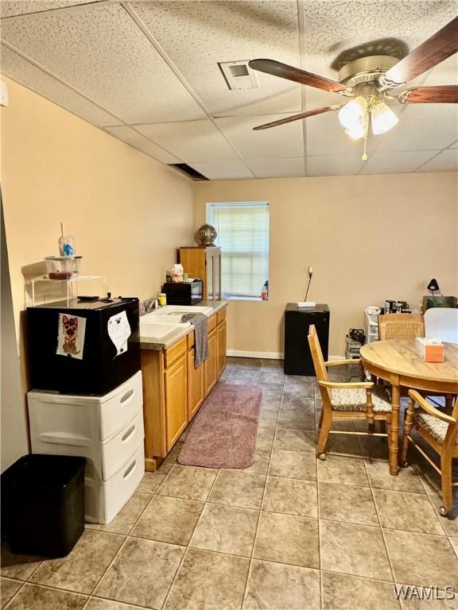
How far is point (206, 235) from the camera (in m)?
4.891
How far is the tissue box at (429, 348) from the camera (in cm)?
261.3
